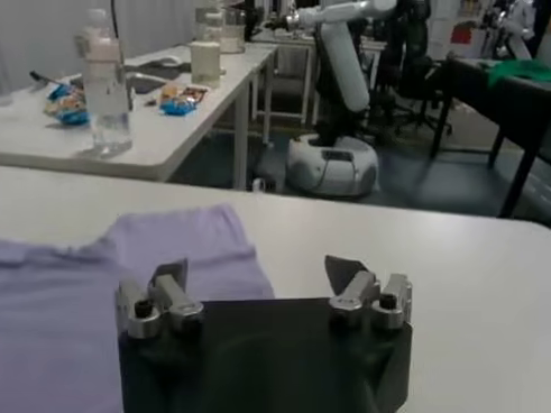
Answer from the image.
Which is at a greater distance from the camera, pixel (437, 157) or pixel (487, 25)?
Pixel (487, 25).
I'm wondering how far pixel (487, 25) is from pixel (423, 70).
222 centimeters.
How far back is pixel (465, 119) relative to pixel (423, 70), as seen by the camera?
58 centimeters.
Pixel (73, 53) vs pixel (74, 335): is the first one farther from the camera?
Yes.
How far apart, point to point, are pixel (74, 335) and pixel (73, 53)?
254 centimeters.
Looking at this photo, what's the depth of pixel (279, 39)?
298 centimeters.
